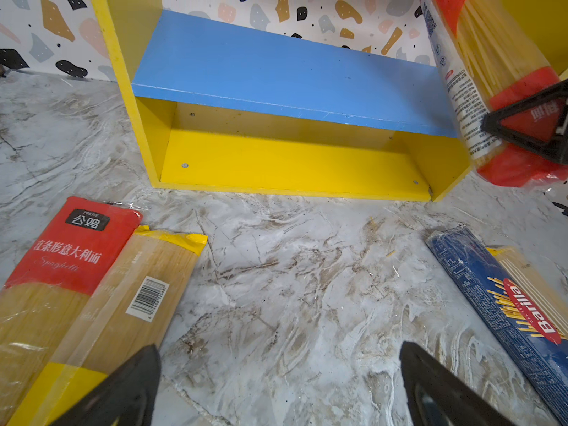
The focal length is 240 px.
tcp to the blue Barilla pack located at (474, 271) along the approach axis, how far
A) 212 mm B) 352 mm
A) 212 mm
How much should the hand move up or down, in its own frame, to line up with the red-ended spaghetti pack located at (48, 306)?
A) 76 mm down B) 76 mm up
A) 76 mm down
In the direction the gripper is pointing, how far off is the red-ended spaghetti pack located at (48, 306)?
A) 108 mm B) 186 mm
A) 108 mm
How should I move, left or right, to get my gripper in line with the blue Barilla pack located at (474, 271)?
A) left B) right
B) right
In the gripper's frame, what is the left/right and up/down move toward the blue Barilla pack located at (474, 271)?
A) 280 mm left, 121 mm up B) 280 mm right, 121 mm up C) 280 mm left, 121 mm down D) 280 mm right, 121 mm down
D) 280 mm right, 121 mm down
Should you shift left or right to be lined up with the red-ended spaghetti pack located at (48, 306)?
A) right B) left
B) left
